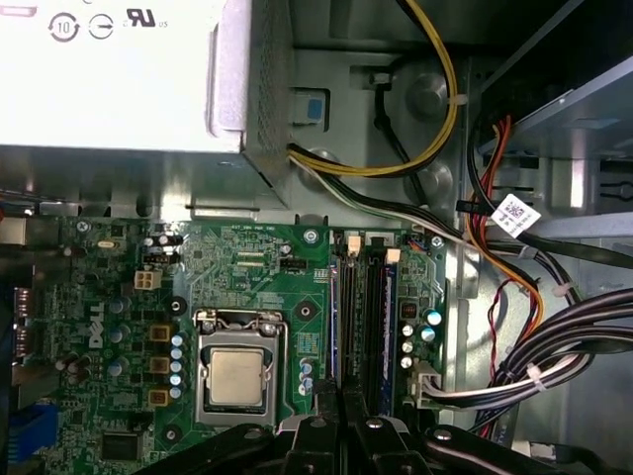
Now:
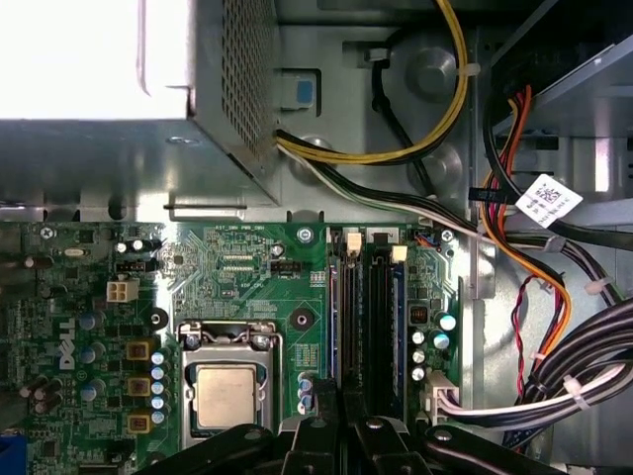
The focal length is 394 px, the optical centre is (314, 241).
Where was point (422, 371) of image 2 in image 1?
[410, 360]
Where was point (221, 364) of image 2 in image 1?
[232, 348]
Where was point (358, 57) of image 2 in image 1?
[363, 80]
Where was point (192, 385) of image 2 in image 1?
[206, 365]
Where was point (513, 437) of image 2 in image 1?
[484, 415]
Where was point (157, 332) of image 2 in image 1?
[176, 318]
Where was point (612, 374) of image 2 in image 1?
[567, 362]
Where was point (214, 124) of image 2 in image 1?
[253, 153]
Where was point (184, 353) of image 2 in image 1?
[200, 337]
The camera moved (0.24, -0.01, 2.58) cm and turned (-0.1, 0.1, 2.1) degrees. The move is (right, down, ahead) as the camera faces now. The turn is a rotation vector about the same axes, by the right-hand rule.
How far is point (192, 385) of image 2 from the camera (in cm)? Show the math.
Match in image 1: (206, 365)
Lens distortion: small
Without the rotation = (206, 365) rotated by (0.1, -0.1, -2.1) degrees = (210, 368)
Disparity in x = 210 - 192 = 18 px
Pixels from centre = 210 - 314 = -104 px
Depth = (focal length * move right - pixels from centre * move ahead) / disparity = (394 * 0.24 - (-104) * 2.58) / 18 = (94.56 - (-268.32)) / 18 = 362.88 / 18 = 20.2 cm
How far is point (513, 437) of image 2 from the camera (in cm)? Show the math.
Match in image 1: (484, 415)
Lens distortion: small
Without the rotation = (484, 415) rotated by (0.1, -0.1, -2.1) degrees = (489, 408)
Disparity in y = 408 - 437 = -29 px
Pixels from centre = 408 - 241 = 167 px
Depth = (focal length * move down - pixels from centre * move ahead) / disparity = (394 * (-0.01) - 167 * 2.58) / (-29) = (-3.94 - 430.86) / (-29) = -434.8 / (-29) = 15.0 cm
